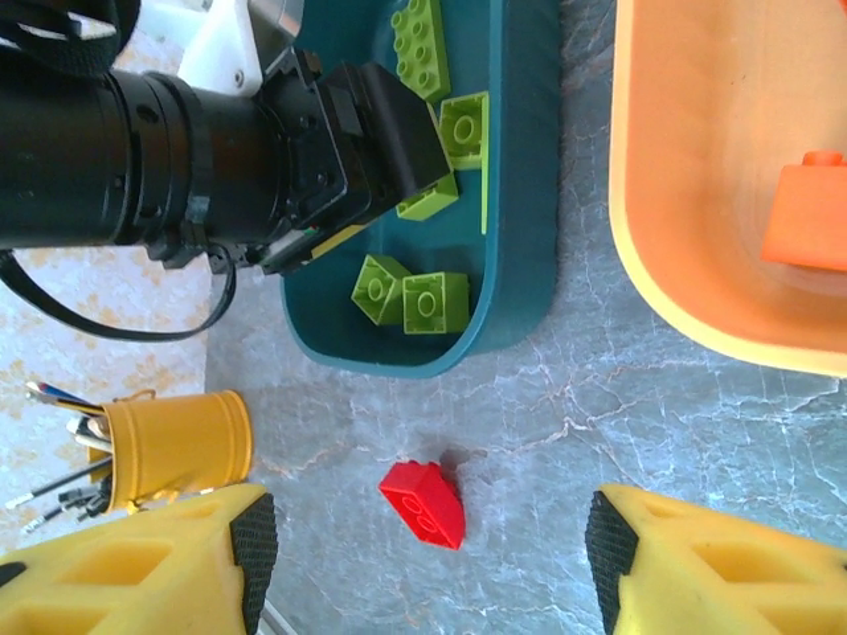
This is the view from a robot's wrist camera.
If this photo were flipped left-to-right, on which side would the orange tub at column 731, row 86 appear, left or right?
left
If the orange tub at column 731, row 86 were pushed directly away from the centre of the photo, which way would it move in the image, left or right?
right
